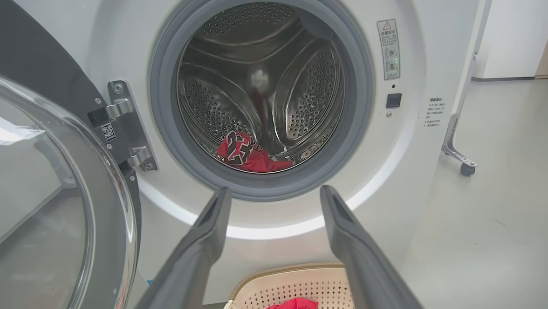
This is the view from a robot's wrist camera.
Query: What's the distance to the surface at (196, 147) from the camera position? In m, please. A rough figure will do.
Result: 0.37m
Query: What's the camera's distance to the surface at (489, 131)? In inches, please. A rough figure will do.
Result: 52in
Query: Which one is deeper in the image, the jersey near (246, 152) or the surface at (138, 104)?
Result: the jersey near (246, 152)
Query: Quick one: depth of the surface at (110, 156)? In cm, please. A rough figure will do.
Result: 18cm
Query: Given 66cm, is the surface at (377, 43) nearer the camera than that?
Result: yes
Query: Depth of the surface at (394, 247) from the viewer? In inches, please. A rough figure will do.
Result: 18in
